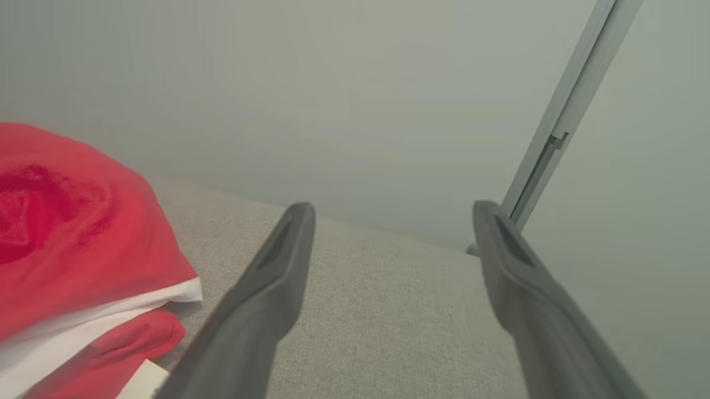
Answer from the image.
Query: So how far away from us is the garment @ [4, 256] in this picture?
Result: Roughly 25.3 cm.
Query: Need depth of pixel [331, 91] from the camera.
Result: Roughly 67.8 cm.
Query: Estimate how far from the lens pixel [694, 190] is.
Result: Roughly 71.5 cm.
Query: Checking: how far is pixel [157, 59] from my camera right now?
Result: Roughly 66.9 cm.
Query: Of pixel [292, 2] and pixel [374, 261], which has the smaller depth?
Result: Pixel [374, 261].
